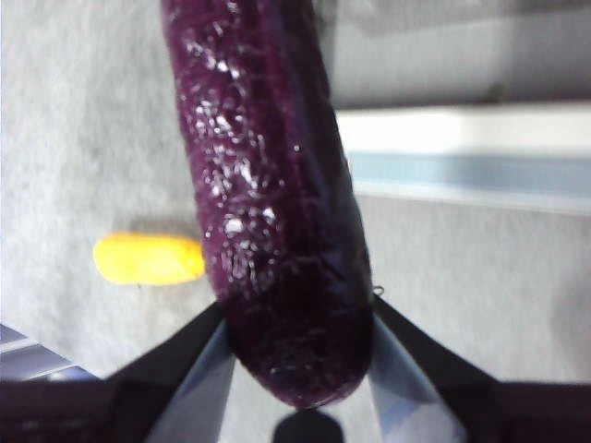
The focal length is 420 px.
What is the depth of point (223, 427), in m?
0.362
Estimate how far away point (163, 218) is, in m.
0.389
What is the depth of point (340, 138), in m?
0.103
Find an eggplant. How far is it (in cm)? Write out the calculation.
Pixel: (283, 239)
Endpoints: (197, 211), (351, 183)
Span in the image = √((351 - 197)² + (211 - 183)²) = 157 px
True span ≈ 3.9 cm
Distance = focal length · true span / span in the image = 420 · 3.9 / 157 = 10.4 cm
